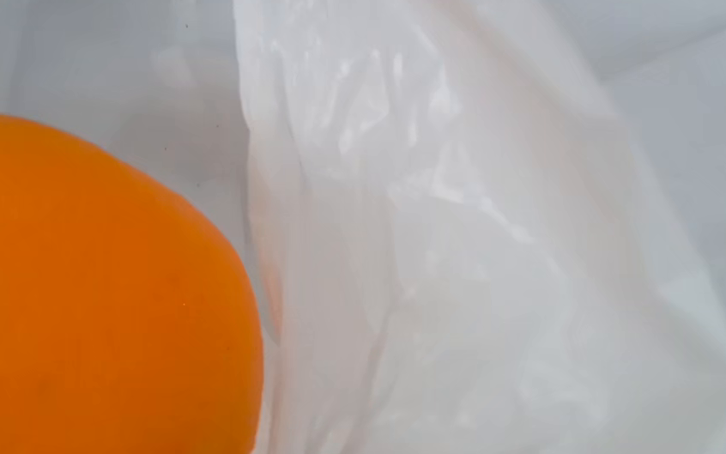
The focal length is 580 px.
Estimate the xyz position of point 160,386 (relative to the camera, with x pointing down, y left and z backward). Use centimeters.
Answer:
(2.1, 2.8, -7.5)

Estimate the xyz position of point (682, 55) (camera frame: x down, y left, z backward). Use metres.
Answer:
(-0.047, -0.096, -0.198)

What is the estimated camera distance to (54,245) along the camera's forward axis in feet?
0.23

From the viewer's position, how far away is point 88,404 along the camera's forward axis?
0.07 m

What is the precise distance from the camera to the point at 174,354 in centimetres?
7.7

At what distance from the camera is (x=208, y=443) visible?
82mm

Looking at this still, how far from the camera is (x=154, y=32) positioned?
0.25 metres

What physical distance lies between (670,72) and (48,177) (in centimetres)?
18.6

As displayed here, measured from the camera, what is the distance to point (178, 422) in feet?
0.25

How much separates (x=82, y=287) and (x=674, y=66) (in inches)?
7.44

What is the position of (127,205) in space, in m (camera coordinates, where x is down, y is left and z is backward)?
(-0.003, 0.033, -0.078)

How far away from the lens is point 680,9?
204 millimetres

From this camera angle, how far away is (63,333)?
0.221 feet

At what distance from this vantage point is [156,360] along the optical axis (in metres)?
0.07
